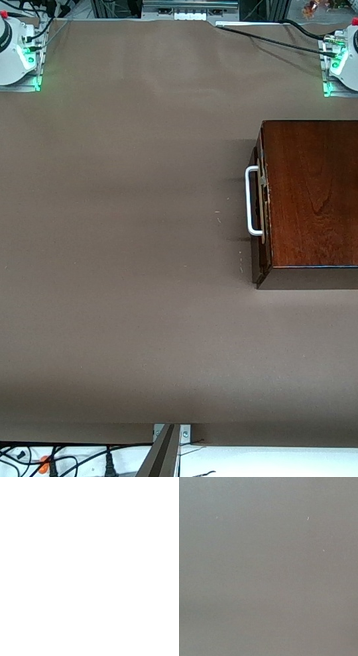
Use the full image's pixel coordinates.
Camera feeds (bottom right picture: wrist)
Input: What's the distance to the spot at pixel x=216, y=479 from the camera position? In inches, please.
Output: Roughly 22.9 inches.
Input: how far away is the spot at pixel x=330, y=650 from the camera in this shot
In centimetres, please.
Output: Somewhere near 60.0 centimetres.
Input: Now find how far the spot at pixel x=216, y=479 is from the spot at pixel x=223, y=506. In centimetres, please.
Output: My estimate is 4.9 centimetres.
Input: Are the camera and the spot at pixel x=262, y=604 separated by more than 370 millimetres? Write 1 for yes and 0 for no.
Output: 1
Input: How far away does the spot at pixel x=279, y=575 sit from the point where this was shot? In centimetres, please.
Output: I'd say 59.2 centimetres.
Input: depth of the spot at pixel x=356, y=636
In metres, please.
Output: It's 0.582 metres away.
